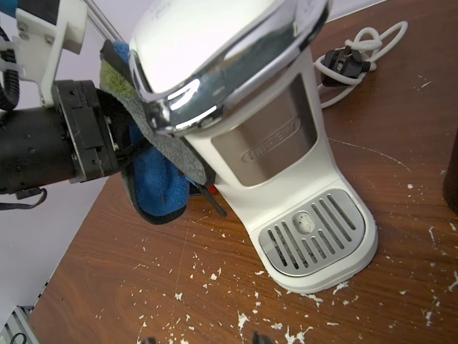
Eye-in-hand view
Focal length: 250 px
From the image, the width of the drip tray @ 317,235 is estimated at 6.6cm.
